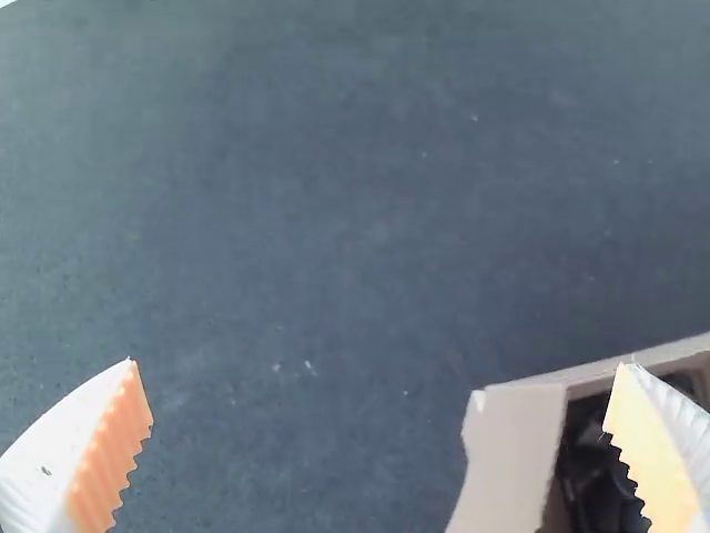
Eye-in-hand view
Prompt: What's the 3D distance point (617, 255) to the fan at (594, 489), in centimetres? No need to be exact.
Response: ~18 cm.

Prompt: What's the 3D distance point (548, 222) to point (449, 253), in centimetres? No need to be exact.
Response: ~8 cm.

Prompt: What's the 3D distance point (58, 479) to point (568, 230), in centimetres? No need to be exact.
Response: ~40 cm.

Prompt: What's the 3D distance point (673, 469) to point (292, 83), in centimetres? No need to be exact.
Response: ~47 cm.

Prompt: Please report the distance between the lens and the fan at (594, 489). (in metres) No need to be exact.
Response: ~0.32 m.

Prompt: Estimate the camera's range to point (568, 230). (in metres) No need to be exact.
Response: ~0.43 m.

